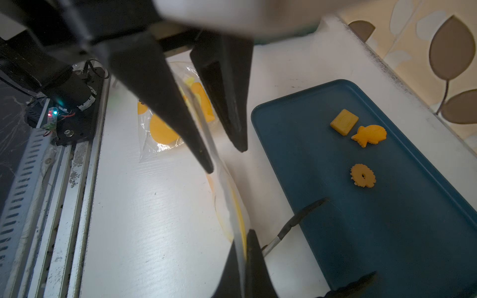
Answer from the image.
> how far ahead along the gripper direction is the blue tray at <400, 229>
About 11.8 cm, forward only.
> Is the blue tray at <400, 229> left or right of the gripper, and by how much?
That's 24.3 cm to the right.
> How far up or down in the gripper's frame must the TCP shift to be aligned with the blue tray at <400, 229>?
Move 13.6 cm down.
